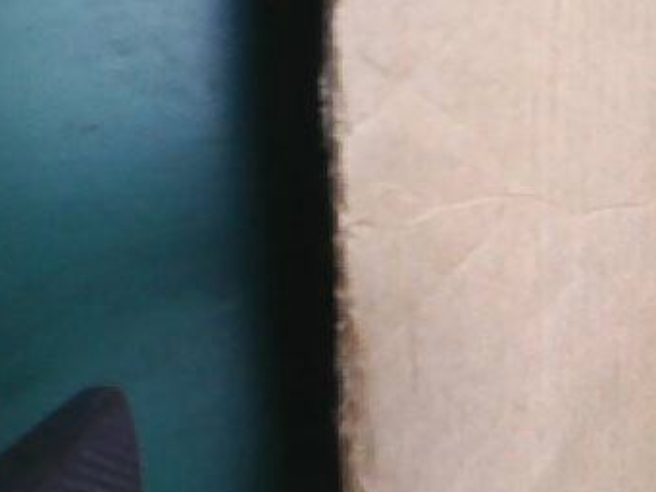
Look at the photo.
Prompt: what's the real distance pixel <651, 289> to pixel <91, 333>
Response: 11.2 centimeters or so.

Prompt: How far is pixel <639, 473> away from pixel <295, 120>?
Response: They're about 11.6 centimeters apart.

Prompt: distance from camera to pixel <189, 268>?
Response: I'd say 15.3 centimeters.

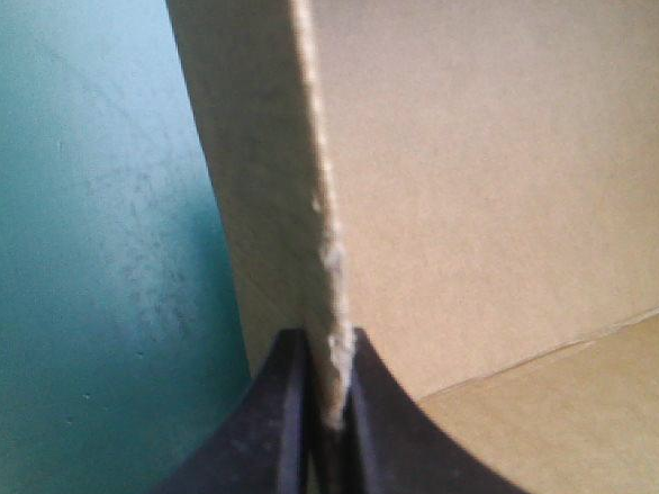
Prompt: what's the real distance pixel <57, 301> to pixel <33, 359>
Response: 2.8 centimeters or so.

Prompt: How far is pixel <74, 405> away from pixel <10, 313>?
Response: They're about 5.3 centimeters apart.

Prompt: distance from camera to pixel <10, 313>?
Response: I'd say 26.1 centimeters.

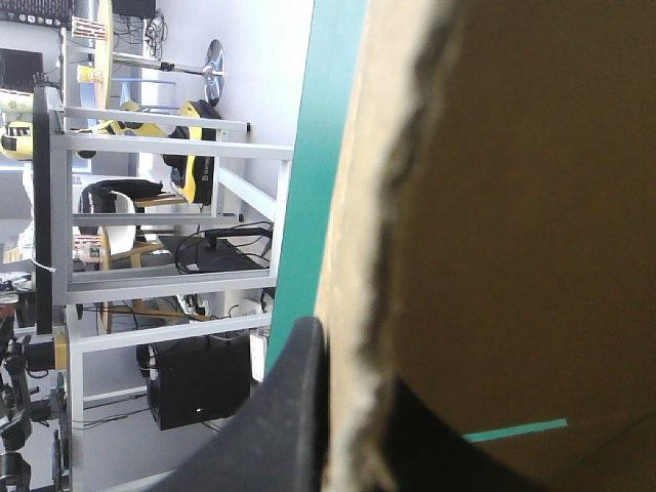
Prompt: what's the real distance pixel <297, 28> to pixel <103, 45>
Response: 147.5 centimeters or so.

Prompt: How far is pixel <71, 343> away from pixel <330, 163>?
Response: They're about 166.6 centimeters apart.

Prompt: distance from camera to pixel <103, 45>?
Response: I'd say 310.0 centimeters.

